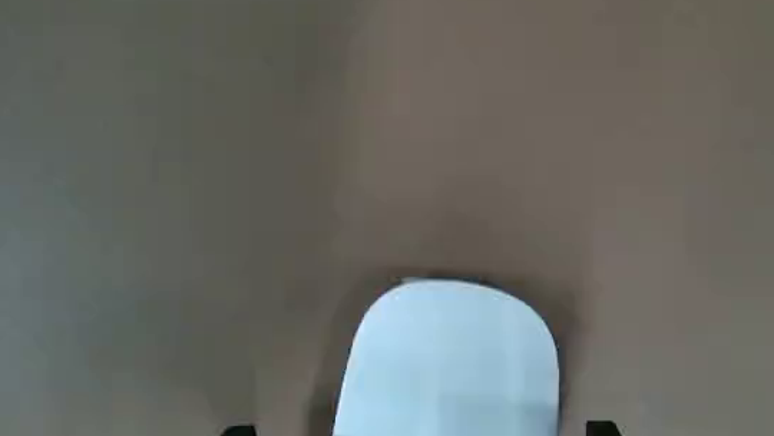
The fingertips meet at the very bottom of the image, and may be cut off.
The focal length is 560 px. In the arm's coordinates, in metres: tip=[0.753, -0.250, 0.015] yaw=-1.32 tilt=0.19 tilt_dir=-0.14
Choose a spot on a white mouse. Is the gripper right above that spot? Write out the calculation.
White mouse: at (443, 410)
Going straight down, the gripper lands at: (427, 427)
Gap right in the picture ~ 0.004 m
Gap up in the picture ~ 0.008 m
Picture right, in the arm's axes = (cos(yaw), sin(yaw)) = (cos(-1.32), sin(-1.32)) = (0.248, -0.969)
Picture up, in the arm's axes = (-sin(yaw), cos(yaw)) = (0.969, 0.248)
Move = gap right * picture right + gap up * picture up = 0.004 * (0.248, -0.969) + 0.008 * (0.969, 0.248) = (0.009, -0.002) m
Goal = tip + move = (0.753, -0.250) + (0.009, -0.002) = (0.762, -0.252) m
Distance to move = sqrt(0.009**2 + (-0.002)**2) = 0.009 m
Lined up (within 0.02 m)? 0.009 < 0.02, so yes
